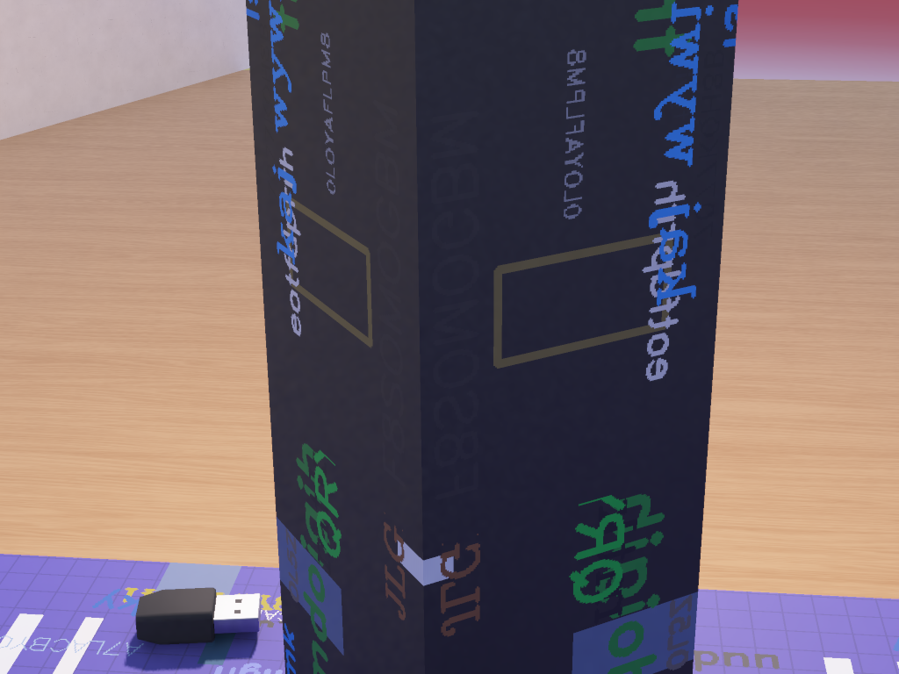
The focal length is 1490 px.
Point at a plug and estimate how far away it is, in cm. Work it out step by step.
Location: (195, 615)
Edges: (135, 618), (259, 612)
Apparent size = sqrt((259 - 135)^2 + (618 - 612)^2) = 124 px
Real size: about 3.3 cm
Depth = focal length * real size / apparent size = 1490 * 3.3 / 124 = 39.7 cm
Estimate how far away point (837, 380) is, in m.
2.57
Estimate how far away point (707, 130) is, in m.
0.27
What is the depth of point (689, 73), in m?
0.26
